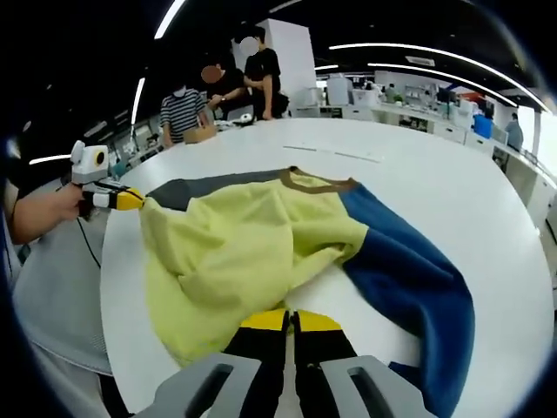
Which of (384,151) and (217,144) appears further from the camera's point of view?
(217,144)

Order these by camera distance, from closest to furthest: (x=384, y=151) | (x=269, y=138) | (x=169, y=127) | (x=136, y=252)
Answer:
(x=136, y=252) → (x=384, y=151) → (x=269, y=138) → (x=169, y=127)

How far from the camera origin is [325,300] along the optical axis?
0.475ft

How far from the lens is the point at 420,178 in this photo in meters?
0.28

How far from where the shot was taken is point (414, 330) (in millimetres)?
102

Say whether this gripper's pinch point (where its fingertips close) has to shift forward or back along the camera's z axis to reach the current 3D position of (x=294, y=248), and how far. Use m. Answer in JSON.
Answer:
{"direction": "forward", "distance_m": 0.058}

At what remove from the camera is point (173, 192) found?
0.38 meters

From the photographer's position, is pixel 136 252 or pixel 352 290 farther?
pixel 136 252

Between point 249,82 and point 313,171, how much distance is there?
131.1 cm

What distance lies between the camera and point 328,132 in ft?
1.96

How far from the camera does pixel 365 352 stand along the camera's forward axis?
0.338 ft

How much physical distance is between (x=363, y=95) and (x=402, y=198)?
7.561ft

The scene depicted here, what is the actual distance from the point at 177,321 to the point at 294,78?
336.0 cm

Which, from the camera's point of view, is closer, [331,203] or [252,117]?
[331,203]

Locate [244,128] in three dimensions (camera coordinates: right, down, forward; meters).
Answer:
(-0.267, -0.606, 1.046)

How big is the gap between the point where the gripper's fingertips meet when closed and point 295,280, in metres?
0.02

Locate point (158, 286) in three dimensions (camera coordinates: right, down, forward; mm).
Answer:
(-148, 74, 169)

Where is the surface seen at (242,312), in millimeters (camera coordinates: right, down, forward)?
(-32, 66, 123)

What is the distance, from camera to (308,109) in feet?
7.86

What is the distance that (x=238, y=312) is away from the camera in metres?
0.12

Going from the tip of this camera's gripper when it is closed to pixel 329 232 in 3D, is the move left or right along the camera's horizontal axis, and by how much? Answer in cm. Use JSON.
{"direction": "right", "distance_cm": 3.0}

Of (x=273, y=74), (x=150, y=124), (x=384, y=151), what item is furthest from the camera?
(x=150, y=124)

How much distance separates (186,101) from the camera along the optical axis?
137.1 cm

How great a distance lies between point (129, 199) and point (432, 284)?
0.39m

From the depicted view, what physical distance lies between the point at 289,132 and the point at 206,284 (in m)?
0.68

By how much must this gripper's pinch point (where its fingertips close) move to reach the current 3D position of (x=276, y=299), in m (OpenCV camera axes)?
(-0.019, 0.004, 0.007)

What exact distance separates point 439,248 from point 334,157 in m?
0.30
